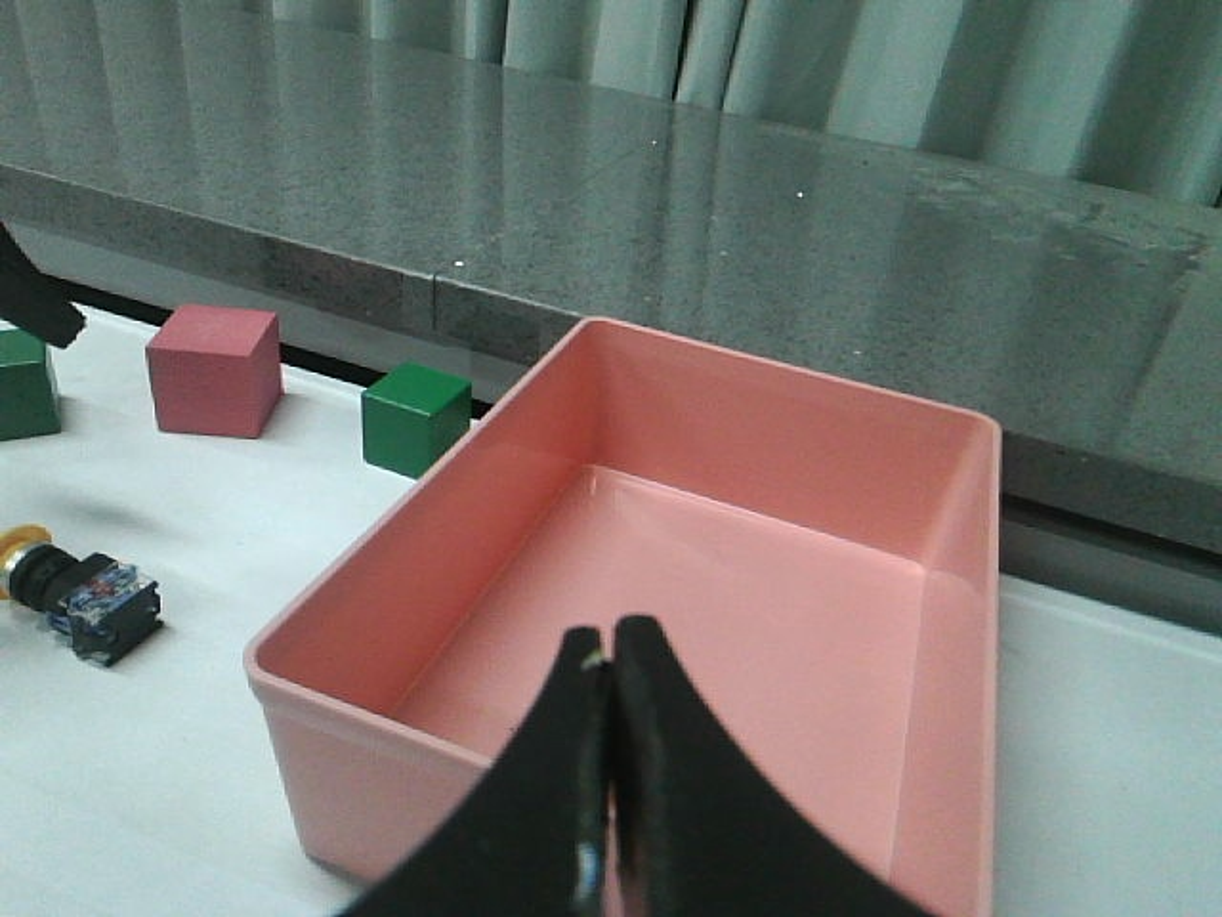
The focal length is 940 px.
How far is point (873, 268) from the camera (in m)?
0.717
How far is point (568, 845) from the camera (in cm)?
6.9
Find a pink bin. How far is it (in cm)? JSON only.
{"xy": [917, 631], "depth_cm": 50.0}
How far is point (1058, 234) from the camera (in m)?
0.852
